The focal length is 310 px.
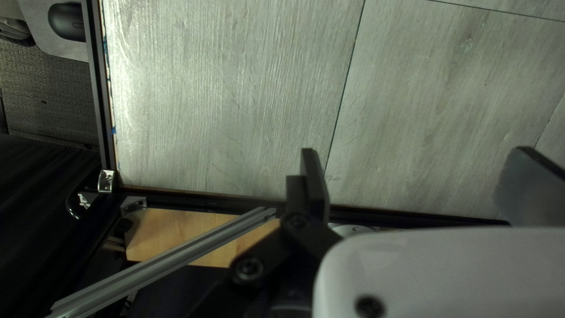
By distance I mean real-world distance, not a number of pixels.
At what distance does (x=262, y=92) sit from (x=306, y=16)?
4.28 inches

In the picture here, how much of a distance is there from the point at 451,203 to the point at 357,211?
153 millimetres

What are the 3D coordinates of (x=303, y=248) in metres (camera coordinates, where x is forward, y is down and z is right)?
(0.099, 0.028, 0.008)

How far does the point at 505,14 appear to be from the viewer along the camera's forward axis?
1.273 feet

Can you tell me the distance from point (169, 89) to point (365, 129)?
10.85 inches

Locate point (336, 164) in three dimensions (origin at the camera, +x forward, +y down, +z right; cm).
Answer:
(47.8, 1.0, 8.7)

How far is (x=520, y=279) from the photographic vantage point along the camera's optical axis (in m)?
0.070

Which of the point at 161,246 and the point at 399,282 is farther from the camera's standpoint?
the point at 161,246

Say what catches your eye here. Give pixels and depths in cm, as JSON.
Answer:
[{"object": "metal bar", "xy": [170, 253], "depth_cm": 38.3}, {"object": "wooden board", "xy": [167, 230], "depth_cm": 52.8}]

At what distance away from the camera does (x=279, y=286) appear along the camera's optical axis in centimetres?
10.6

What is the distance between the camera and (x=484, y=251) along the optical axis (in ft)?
0.253

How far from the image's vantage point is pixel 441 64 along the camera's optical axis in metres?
0.414

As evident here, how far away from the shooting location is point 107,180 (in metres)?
0.468

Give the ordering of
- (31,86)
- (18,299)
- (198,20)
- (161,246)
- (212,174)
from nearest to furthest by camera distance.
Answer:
(18,299) → (198,20) → (212,174) → (161,246) → (31,86)

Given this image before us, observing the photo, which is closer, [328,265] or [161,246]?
[328,265]

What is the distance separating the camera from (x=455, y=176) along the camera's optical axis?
494 mm

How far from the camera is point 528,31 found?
15.67 inches

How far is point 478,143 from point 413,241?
469 millimetres
